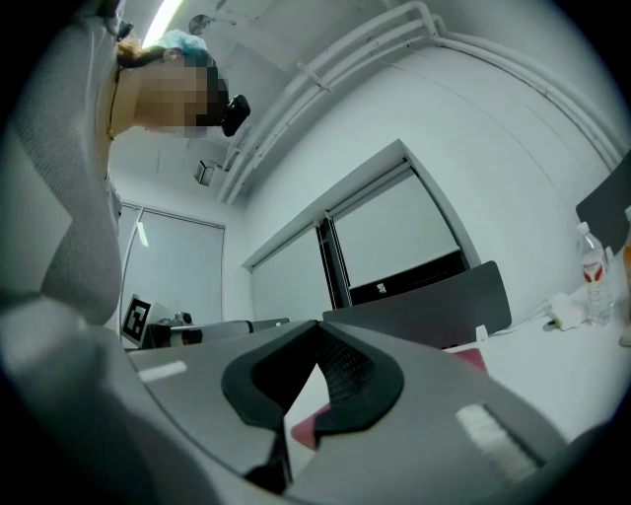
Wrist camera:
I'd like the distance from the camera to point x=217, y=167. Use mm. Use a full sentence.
Point x=217, y=167 lies at roughly 1717 millimeters from the camera.
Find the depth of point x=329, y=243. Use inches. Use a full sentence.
The z-distance from the camera to point x=329, y=243 is 46.0 inches.
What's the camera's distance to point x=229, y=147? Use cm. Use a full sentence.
The distance from the camera to point x=229, y=147 is 164.4 centimeters.
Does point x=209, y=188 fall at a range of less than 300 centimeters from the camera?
Yes
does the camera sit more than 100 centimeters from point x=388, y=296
No
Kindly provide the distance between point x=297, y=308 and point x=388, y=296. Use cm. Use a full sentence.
Measured point to point, point x=297, y=308 and point x=388, y=296 are 75.8 centimeters apart.
